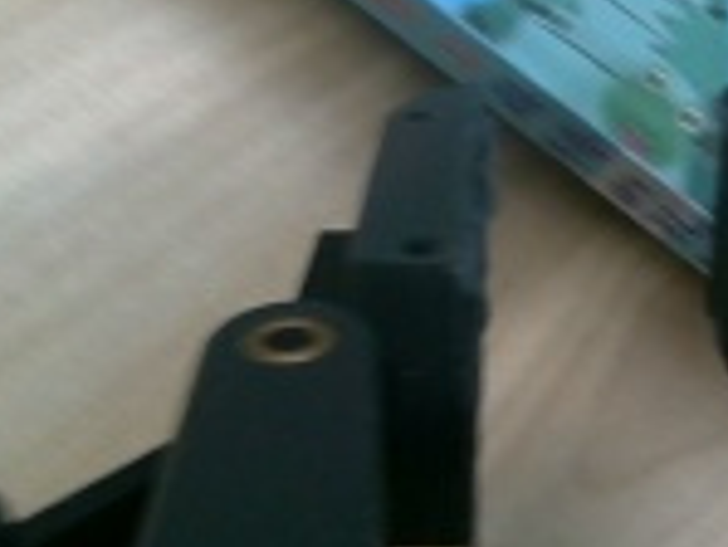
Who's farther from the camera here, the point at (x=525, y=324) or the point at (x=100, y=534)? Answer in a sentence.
In this photo, of the point at (x=525, y=324) and the point at (x=100, y=534), the more distant one is the point at (x=525, y=324).
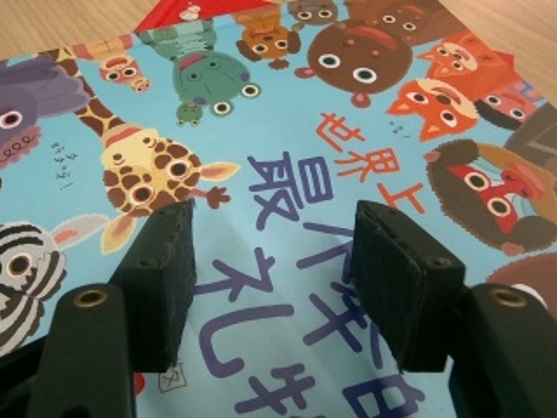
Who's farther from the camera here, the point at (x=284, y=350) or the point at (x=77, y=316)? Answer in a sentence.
In this photo, of the point at (x=284, y=350) and the point at (x=77, y=316), the more distant one is the point at (x=284, y=350).
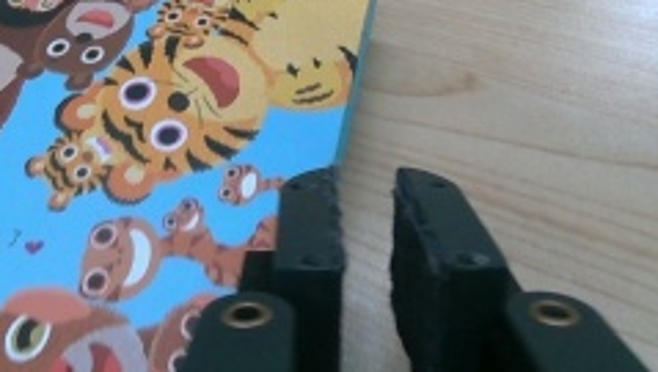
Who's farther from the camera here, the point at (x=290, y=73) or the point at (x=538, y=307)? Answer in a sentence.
In this photo, of the point at (x=290, y=73) and the point at (x=538, y=307), the more distant one is the point at (x=290, y=73).
